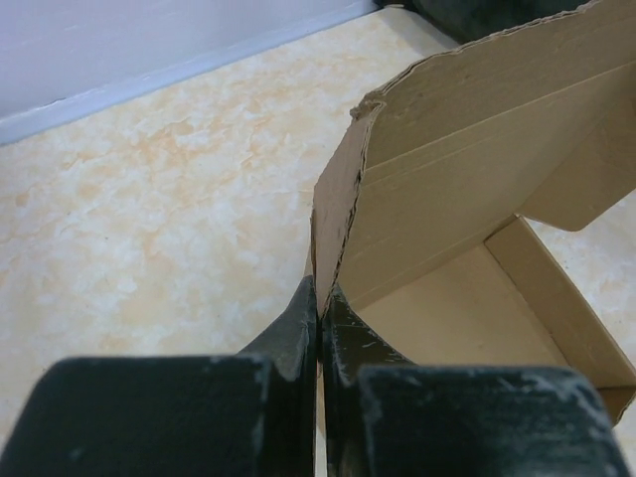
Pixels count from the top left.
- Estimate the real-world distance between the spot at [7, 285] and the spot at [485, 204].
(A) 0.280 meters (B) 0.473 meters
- B
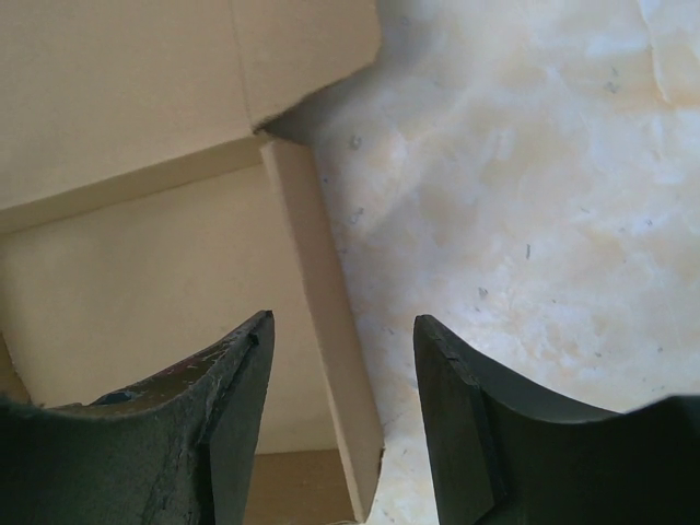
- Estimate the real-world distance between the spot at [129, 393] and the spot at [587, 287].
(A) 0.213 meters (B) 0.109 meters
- A
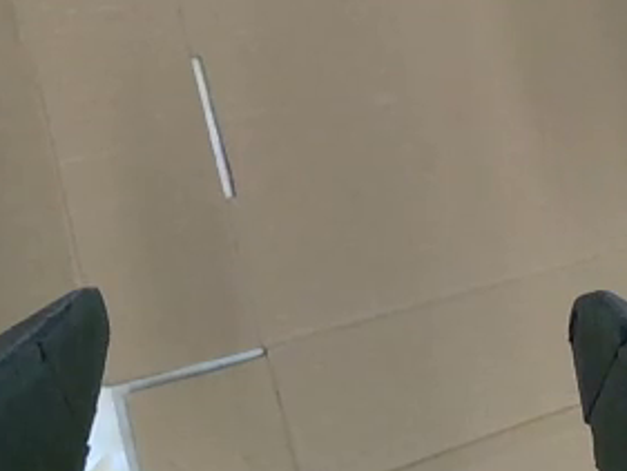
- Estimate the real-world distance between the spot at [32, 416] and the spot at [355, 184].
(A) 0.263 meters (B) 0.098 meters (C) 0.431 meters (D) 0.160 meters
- A
